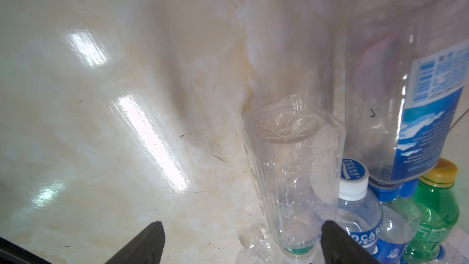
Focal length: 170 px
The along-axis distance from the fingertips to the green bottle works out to 8.5 centimeters.
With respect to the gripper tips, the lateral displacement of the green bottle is 23.1 centimeters right.
